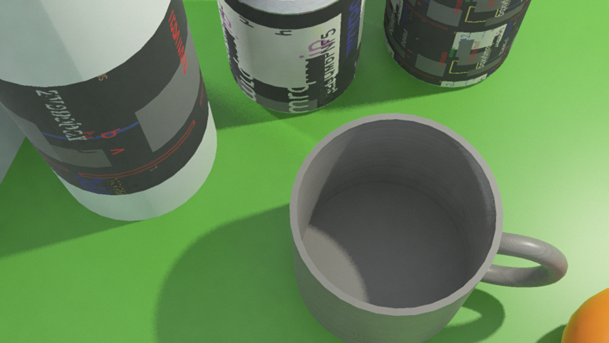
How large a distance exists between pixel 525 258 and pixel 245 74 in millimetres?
173

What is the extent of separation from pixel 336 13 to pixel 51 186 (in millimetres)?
185

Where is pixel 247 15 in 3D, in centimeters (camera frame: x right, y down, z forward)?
(-2.6, -7.1, 38.6)

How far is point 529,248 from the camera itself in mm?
367

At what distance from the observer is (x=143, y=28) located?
0.306 metres

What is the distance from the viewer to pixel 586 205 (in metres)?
0.452

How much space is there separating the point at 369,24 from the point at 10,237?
0.758 ft

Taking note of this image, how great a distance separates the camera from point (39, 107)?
1.067ft

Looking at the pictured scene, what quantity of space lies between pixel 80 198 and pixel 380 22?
0.196 meters

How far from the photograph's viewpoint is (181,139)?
0.396 metres

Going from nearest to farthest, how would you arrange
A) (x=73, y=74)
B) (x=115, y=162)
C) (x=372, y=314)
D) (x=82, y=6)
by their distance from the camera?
(x=82, y=6) < (x=73, y=74) < (x=372, y=314) < (x=115, y=162)

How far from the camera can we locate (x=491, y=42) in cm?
43.3

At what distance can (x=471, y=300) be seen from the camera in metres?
0.434

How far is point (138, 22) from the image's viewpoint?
0.301 m

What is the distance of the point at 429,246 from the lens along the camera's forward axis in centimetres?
44.1

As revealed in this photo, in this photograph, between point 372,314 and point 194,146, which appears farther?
point 194,146

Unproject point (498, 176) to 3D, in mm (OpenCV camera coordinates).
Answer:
(105, 3, 459)

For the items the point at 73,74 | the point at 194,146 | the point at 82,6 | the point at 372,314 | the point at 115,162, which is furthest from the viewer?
the point at 194,146

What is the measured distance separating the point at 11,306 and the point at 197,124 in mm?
138

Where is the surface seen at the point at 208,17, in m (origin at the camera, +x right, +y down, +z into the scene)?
(-0.056, -0.090, 0.497)

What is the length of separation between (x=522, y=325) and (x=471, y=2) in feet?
0.535

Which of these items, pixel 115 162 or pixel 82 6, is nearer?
pixel 82 6
